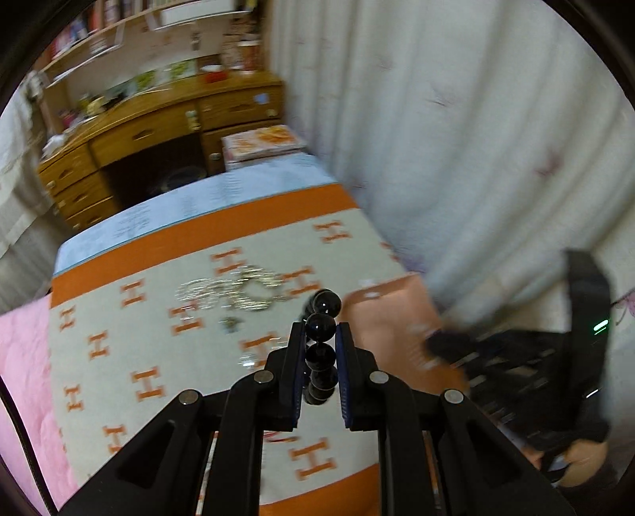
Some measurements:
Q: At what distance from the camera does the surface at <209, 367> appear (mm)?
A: approximately 276mm
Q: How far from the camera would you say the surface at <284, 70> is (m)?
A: approximately 0.753m
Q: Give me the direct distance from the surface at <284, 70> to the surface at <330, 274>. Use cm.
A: approximately 92.4cm
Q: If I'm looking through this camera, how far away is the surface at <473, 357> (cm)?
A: approximately 15.0cm
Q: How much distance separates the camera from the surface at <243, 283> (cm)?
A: approximately 34.5cm
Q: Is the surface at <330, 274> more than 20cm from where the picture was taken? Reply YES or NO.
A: YES
